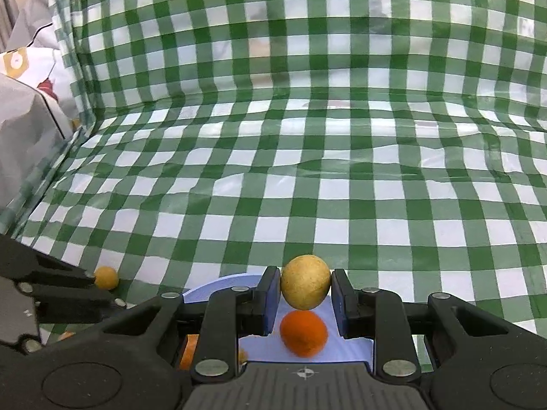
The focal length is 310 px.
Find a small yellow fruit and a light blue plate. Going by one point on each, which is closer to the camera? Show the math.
Small yellow fruit: at (305, 277), depth ≈ 12.2 cm
Light blue plate: at (262, 348), depth ≈ 21.7 cm
Comparison: 12.2 < 21.7
Closer: small yellow fruit
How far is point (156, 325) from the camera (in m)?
0.069
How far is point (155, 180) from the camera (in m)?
0.395
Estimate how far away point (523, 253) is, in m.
0.278
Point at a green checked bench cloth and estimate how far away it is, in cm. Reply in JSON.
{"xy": [419, 102], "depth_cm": 49.2}
